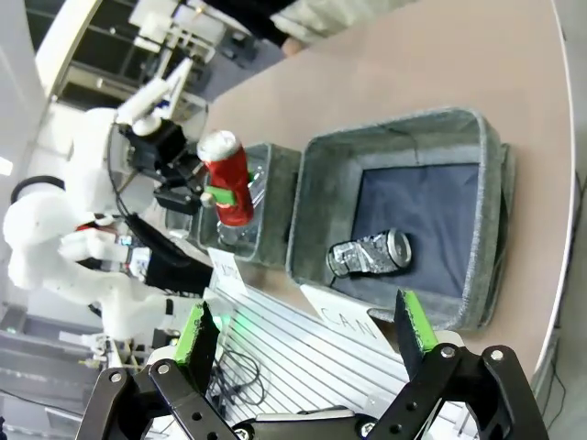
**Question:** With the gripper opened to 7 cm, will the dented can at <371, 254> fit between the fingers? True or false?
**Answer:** true

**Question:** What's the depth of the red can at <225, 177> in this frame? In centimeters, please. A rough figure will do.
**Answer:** 39 cm

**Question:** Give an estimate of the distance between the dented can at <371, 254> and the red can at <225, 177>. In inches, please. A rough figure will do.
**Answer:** 8 in

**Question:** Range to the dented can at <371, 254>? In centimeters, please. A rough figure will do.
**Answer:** 42 cm

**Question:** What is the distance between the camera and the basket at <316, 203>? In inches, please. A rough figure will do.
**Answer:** 20 in

